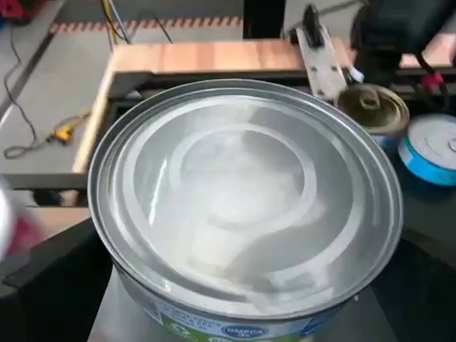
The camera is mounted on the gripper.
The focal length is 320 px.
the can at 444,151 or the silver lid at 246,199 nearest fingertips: the silver lid
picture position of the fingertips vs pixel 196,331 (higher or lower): higher
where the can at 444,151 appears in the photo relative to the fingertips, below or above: above
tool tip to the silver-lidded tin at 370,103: 14.0 in
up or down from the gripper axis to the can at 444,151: down
